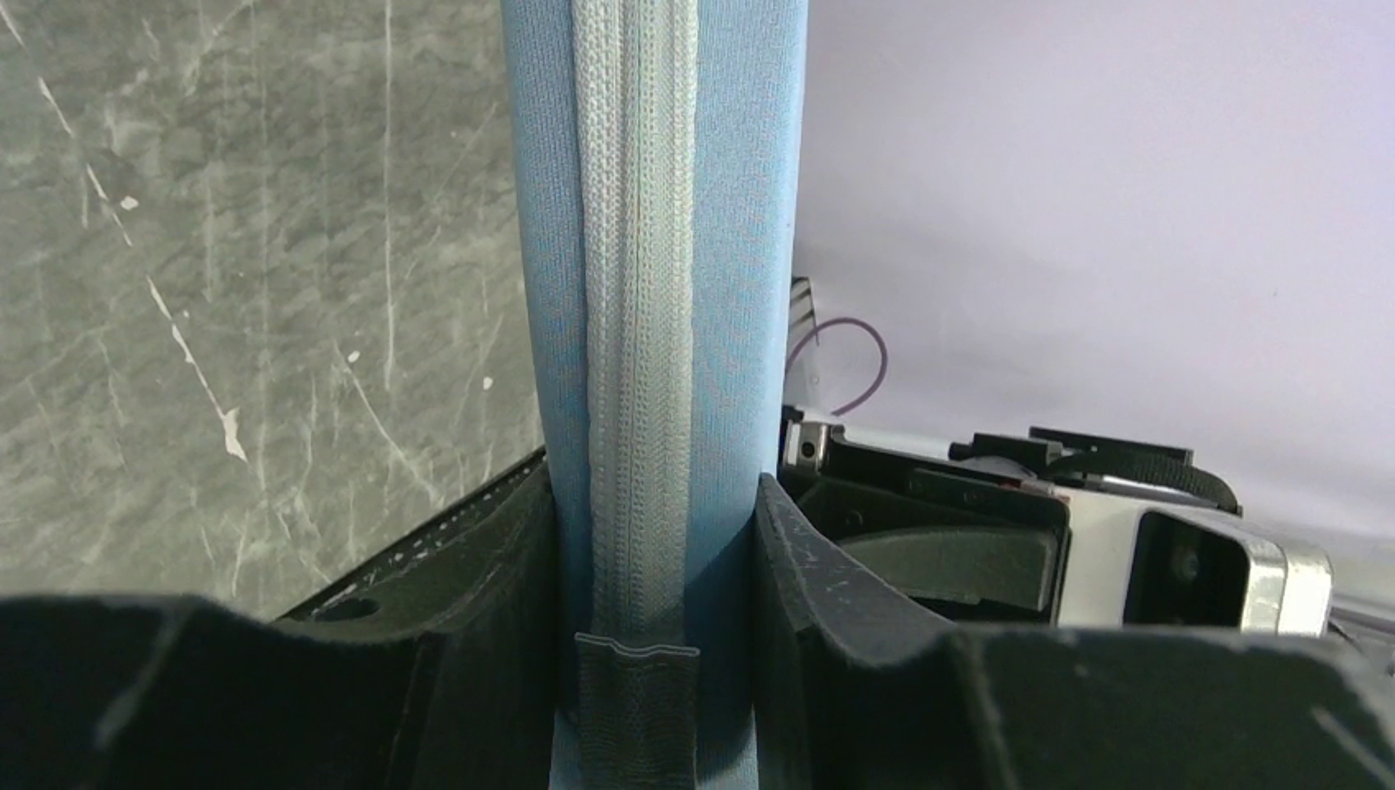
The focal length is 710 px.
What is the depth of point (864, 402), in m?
0.934
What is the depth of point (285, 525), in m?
0.447
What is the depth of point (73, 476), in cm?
36.2
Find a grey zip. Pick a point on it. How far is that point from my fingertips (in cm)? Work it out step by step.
Where the fingertips would meet: pixel (666, 483), depth ≈ 14.9 cm
Grey zip: pixel (634, 329), depth ≈ 10.2 cm
Ahead = object depth − fingertip depth = 10.2 − 14.9 = -4.7 cm
Right of the fingertips ≈ -0.3 cm
Down from the fingertips ≈ -2.7 cm
Distance = √(ahead² + right² + down²) = √((-4.7)² + (-0.3)² + (-2.7)²) = 5.4 cm
